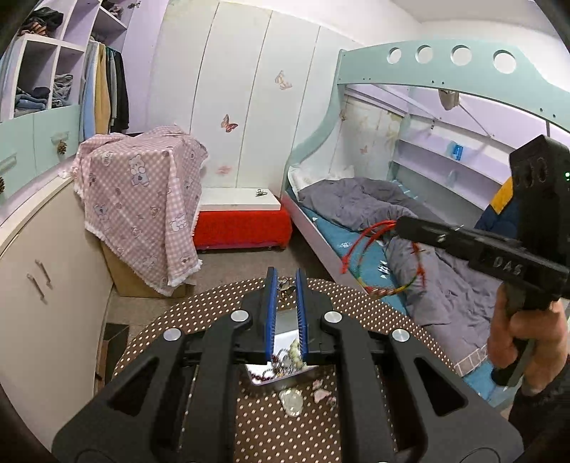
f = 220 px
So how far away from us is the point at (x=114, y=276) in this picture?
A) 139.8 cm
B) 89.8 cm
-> B
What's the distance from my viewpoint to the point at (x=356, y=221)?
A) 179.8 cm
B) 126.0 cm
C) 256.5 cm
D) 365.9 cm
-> B
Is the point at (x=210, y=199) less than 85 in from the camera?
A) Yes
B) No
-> A
